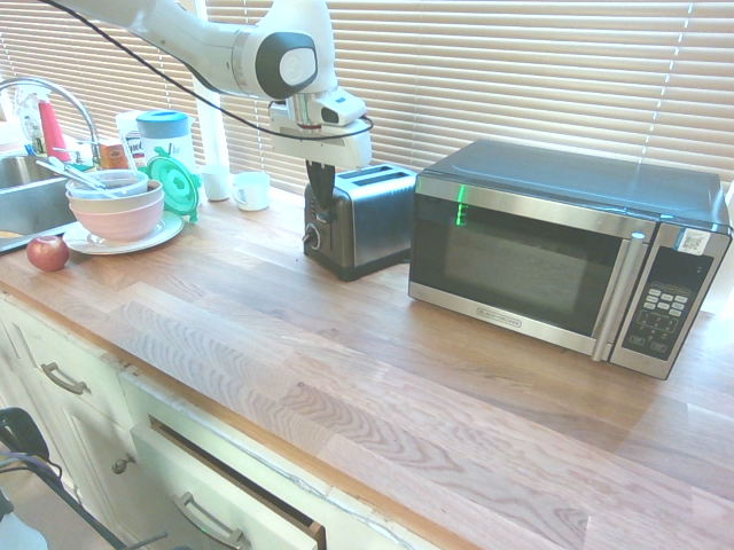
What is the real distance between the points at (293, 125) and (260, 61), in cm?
19.0
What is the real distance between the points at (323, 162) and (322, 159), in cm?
1.0
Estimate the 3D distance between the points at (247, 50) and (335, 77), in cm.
15.6
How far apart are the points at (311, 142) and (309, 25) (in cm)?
18.4
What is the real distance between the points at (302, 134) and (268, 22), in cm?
20.0
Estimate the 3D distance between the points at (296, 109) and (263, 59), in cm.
13.1
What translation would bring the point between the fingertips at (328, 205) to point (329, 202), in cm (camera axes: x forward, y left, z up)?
-1.8, -0.4, 0.4
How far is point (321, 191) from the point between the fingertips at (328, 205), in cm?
3.5
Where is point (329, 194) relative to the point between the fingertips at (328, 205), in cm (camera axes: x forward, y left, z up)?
-3.1, -0.5, 1.6
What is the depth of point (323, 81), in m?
0.686
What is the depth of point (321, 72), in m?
0.677
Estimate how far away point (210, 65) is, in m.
0.635
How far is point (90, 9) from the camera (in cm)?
42.8
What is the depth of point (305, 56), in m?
0.618
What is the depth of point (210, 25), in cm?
63.0
